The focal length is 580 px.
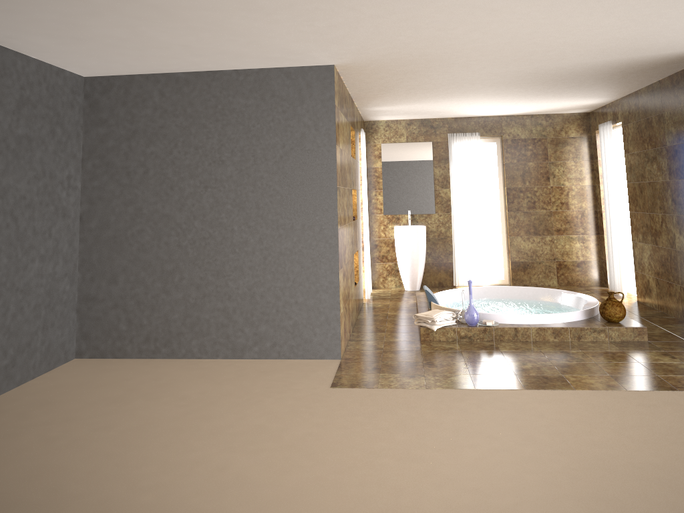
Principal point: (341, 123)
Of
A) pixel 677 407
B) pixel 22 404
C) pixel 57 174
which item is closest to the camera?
pixel 677 407

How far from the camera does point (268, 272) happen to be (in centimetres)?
494

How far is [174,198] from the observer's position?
511 cm

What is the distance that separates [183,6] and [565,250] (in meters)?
6.88

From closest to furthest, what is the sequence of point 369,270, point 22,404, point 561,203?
point 22,404, point 369,270, point 561,203

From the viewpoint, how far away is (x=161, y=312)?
4991mm

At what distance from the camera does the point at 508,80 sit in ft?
19.7

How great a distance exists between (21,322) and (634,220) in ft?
21.5

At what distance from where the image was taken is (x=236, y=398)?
3.91 m

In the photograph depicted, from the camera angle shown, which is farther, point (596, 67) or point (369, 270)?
point (369, 270)

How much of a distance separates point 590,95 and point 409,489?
561 cm

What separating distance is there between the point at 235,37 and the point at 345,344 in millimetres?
2847

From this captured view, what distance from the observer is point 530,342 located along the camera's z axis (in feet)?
17.0

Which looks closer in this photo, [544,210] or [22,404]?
[22,404]

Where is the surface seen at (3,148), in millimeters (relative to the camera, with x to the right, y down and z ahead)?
(-2477, 182, 4226)

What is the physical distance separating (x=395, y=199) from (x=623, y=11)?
532 cm

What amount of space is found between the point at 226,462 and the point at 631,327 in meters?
3.86

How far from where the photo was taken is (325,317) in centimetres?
484

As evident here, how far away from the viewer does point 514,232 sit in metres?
8.44

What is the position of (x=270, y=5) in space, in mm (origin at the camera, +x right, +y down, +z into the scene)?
(-436, -721, 3507)

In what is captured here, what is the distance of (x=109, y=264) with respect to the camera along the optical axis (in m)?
5.10

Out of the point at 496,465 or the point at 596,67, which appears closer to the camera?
the point at 496,465

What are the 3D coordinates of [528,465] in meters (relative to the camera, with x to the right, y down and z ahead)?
(0.91, 1.68, 2.83)
